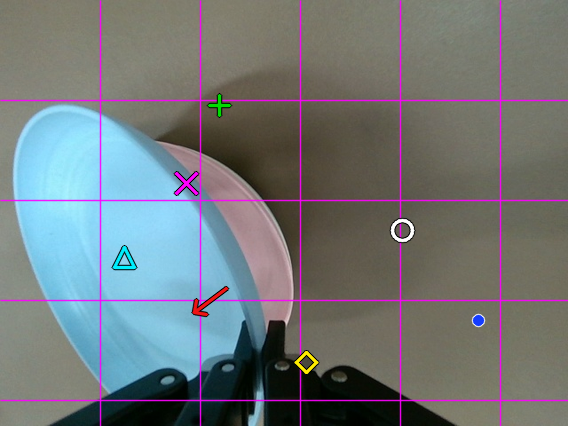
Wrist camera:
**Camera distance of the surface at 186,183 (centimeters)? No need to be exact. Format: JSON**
{"value_cm": 14}

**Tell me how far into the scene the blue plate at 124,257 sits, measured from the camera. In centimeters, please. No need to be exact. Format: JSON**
{"value_cm": 23}

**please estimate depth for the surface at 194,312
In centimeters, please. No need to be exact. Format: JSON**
{"value_cm": 22}

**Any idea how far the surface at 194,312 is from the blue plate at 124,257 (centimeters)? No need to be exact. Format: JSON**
{"value_cm": 6}

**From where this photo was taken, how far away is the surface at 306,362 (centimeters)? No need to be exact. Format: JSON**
{"value_cm": 13}

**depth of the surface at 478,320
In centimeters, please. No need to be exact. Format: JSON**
{"value_cm": 25}

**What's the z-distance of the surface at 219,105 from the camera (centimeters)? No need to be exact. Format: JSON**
{"value_cm": 23}

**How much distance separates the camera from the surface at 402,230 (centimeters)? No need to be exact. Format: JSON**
{"value_cm": 24}

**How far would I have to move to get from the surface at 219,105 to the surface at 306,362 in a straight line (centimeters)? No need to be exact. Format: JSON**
{"value_cm": 17}

